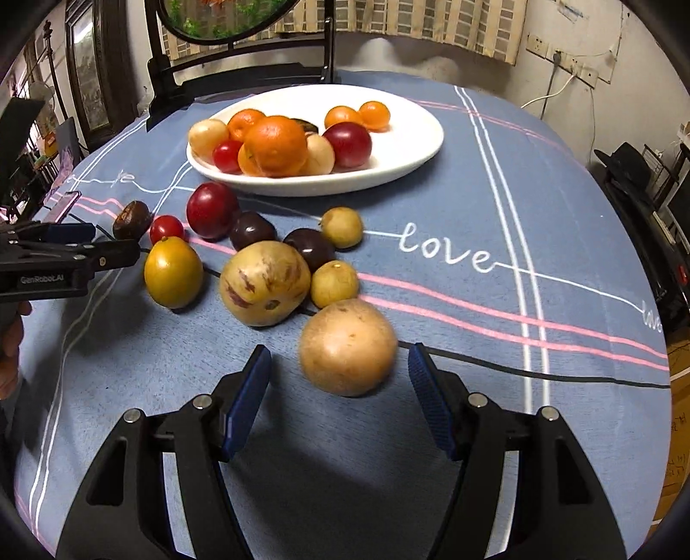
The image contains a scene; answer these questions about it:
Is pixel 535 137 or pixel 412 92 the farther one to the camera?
pixel 412 92

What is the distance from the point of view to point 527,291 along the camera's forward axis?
142 millimetres

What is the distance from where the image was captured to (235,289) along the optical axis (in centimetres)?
10.8

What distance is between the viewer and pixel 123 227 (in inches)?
6.46

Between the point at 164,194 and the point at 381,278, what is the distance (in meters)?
0.220

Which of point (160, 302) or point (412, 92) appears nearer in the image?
point (160, 302)

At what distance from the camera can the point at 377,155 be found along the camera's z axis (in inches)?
8.89

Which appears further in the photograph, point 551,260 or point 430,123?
point 430,123

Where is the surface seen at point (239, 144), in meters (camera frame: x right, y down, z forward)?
(-0.087, -0.116, 0.191)

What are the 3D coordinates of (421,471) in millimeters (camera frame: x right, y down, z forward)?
(37, 87, 95)

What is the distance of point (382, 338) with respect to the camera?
108mm

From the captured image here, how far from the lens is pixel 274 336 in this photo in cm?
13.4

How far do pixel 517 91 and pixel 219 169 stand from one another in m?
1.066

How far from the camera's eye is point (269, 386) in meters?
0.120

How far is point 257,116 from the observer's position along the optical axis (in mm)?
201

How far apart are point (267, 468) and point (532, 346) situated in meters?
0.156

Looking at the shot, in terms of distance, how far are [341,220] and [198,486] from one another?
5.81 inches

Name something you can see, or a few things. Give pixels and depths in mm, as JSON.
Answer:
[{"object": "tan fruit", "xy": [347, 347], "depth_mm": 104}]
